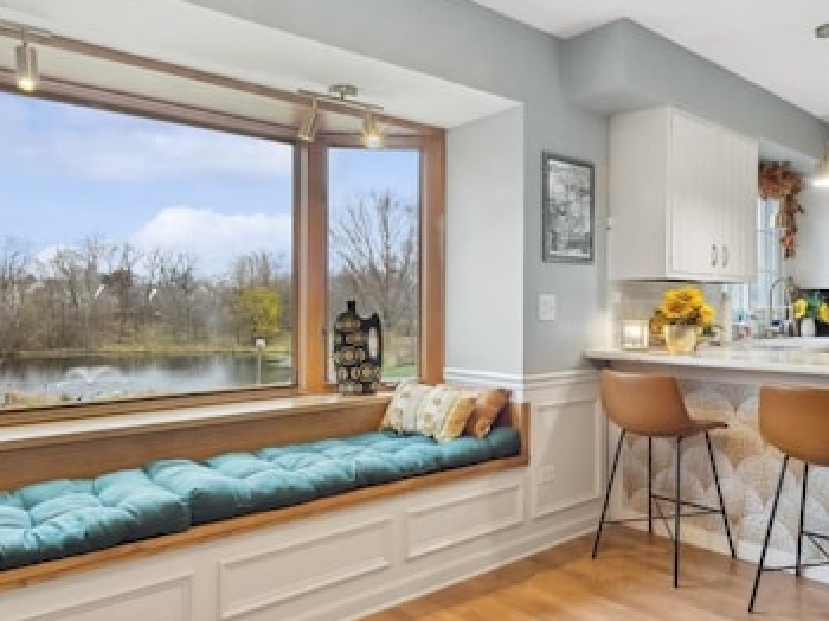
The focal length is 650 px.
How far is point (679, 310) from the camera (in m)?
3.51
